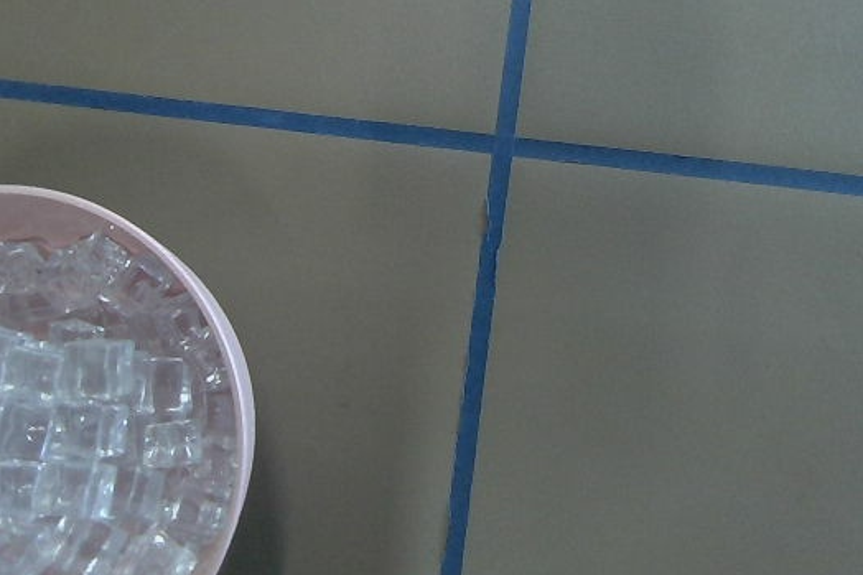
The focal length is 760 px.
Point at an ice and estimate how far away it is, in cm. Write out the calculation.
Position in the image: (170, 442)
Opposite edges: (144, 444), (201, 444)
Apparent span = 201 - 144 = 57 px
Physical span: about 2.5 cm
Distance = focal length * physical span / apparent span = 760 * 2.5 / 57 = 33.3 cm
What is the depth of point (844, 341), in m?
0.372
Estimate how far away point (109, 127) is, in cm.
40.3
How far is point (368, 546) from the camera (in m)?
0.372
